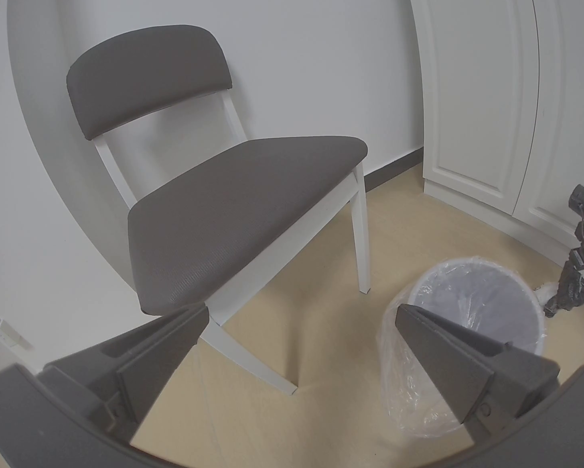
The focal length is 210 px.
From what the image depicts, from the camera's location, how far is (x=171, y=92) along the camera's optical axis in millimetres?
364

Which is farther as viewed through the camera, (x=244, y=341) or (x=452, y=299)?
(x=244, y=341)

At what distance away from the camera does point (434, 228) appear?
0.677 meters

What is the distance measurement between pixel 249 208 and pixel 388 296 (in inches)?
19.78

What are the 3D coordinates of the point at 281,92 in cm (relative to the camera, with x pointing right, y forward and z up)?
(-3.7, 58.5, 46.1)

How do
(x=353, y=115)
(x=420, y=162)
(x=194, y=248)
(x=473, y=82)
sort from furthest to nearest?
(x=420, y=162) → (x=353, y=115) → (x=473, y=82) → (x=194, y=248)

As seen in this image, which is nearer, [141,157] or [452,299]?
[452,299]

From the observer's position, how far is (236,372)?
0.499 metres

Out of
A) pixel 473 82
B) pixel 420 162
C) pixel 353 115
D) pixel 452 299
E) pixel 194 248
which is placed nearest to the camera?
pixel 194 248

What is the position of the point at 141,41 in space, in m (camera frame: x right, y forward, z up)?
(-0.343, 0.275, 0.407)

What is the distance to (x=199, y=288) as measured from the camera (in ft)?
0.559

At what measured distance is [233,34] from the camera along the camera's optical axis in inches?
16.89

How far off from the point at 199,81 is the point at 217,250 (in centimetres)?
45.8

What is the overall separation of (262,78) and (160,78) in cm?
32.2

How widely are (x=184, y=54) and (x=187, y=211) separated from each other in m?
0.408

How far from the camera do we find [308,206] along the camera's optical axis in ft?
0.782

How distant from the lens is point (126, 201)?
0.391 m

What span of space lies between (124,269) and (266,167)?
1.392 feet

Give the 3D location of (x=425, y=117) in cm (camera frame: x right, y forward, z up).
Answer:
(50.4, 61.1, 42.3)

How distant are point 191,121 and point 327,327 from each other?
70.2 cm

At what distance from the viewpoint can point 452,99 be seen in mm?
478

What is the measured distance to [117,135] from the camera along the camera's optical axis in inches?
17.62

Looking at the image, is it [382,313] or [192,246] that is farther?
[382,313]
